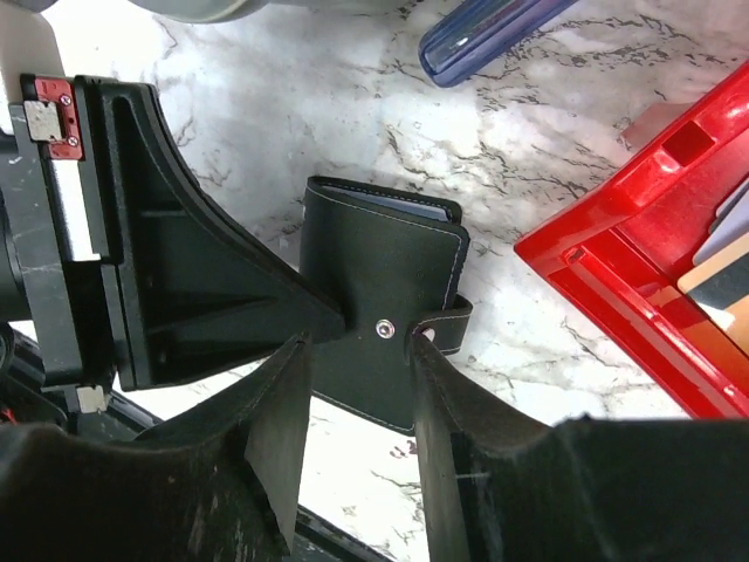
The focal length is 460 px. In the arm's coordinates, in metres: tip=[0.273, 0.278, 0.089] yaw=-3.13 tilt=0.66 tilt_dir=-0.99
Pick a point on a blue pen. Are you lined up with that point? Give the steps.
Blue pen: at (492, 33)
Going straight down, the gripper lands at: (408, 296)
Error right in the picture ~ 0.028 m
Error up in the picture ~ 0.097 m
Picture right, in the arm's axes = (cos(yaw), sin(yaw)) = (cos(-3.13), sin(-3.13)) = (-1.000, -0.012)
Picture up, in the arm's axes = (-sin(yaw), cos(yaw)) = (0.012, -1.000)
Move = error right * picture right + error up * picture up = 0.028 * (-1.000, -0.012) + 0.097 * (0.012, -1.000) = (-0.027, -0.097) m
Goal = tip + move = (0.273, 0.278) + (-0.027, -0.097) = (0.246, 0.181) m
Length of the move = sqrt((-0.027)**2 + (-0.097)**2) = 0.101 m
Lined up (within 0.02 m)? 0.101 >= 0.02, so no
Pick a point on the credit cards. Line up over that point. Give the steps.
Credit cards: at (716, 267)
Going straight down, the gripper lands at: (408, 296)
Error right in the picture ~ 0.109 m
Error up in the picture ~ 0.018 m
Picture right, in the arm's axes = (cos(yaw), sin(yaw)) = (cos(-3.13), sin(-3.13)) = (-1.000, -0.012)
Picture up, in the arm's axes = (-sin(yaw), cos(yaw)) = (0.012, -1.000)
Move = error right * picture right + error up * picture up = 0.109 * (-1.000, -0.012) + 0.018 * (0.012, -1.000) = (-0.109, -0.019) m
Goal = tip + move = (0.273, 0.278) + (-0.109, -0.019) = (0.164, 0.259) m
Length of the move = sqrt((-0.109)**2 + (-0.019)**2) = 0.111 m
Already lined up (within 0.02 m)? 0.111 >= 0.02, so no
